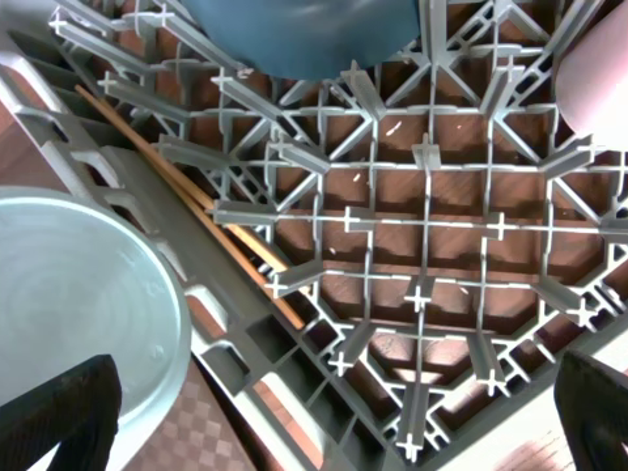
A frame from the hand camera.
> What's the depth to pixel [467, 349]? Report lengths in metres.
0.286 m
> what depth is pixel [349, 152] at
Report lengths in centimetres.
30.2 cm
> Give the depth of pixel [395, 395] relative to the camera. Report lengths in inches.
11.3 in
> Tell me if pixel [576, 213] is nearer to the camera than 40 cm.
yes
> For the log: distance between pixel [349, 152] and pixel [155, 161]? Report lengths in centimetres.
14.7 cm
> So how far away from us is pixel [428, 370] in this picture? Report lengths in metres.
0.295 m
